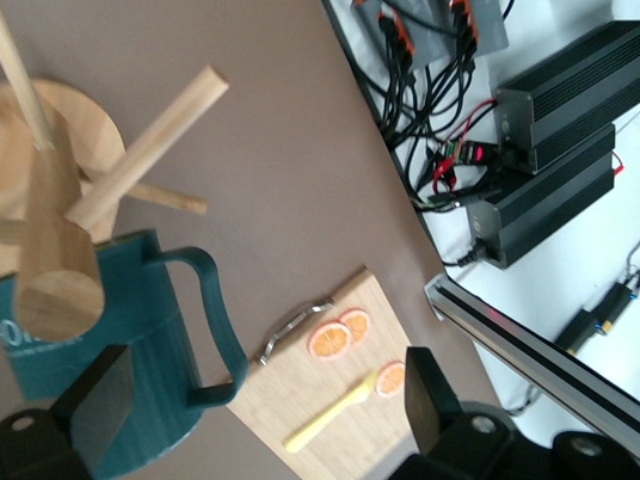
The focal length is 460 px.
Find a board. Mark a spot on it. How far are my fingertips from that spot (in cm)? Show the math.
Where the fingertips would meet: at (268, 373), depth: about 16.4 cm
Board: at (284, 393), depth: about 58.1 cm
Forward = object depth - fingertip depth = 58.1 - 16.4 = 41.7 cm
Right of the fingertips: about -0.6 cm
Down from the fingertips: about 18.3 cm
Total distance = sqrt(forward^2 + right^2 + down^2) = sqrt(41.7^2 + (-0.6)^2 + 18.3^2) = 45.5 cm
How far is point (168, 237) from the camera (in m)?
0.459
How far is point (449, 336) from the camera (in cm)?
73.1
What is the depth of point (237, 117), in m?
0.450
